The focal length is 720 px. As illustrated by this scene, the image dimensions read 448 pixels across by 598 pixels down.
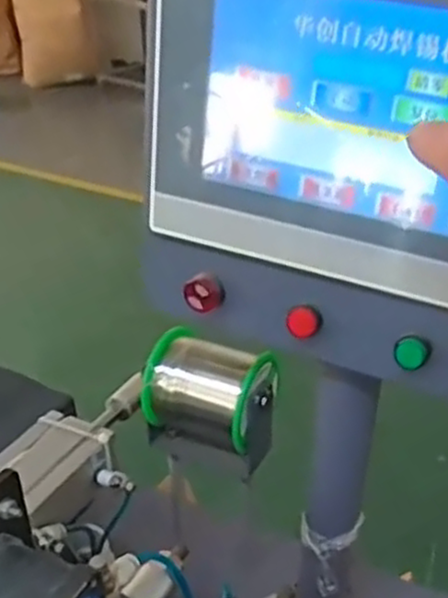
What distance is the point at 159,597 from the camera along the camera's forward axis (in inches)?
14.87

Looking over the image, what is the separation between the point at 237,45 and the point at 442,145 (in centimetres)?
12.2

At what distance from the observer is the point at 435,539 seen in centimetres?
134.7

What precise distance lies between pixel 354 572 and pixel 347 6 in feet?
1.336

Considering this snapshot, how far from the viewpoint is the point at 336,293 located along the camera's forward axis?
1.167 feet

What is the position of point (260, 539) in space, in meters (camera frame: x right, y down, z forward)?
(0.030, 0.206, 0.591)

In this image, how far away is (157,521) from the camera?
0.576 metres

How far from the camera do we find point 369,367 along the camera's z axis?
1.181 ft

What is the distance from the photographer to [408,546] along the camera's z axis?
1.377 meters

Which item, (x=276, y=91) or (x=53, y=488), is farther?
(x=53, y=488)

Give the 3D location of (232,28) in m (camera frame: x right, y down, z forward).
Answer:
(0.006, -0.116, 0.343)

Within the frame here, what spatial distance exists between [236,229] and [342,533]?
0.220 meters

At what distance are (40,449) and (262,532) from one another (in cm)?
22.3

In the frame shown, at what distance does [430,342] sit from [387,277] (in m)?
0.038

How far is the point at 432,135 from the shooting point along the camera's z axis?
0.883 feet

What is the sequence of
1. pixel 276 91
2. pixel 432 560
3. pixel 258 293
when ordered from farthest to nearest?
pixel 432 560, pixel 258 293, pixel 276 91

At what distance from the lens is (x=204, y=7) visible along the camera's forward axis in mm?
346

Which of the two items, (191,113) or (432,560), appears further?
(432,560)

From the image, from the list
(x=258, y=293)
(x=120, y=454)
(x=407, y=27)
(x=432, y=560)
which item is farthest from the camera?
(x=432, y=560)

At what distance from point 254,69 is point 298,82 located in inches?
0.86

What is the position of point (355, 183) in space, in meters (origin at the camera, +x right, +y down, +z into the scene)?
(0.060, -0.051, 0.331)

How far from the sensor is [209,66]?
0.354 metres

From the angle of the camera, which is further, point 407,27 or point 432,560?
point 432,560
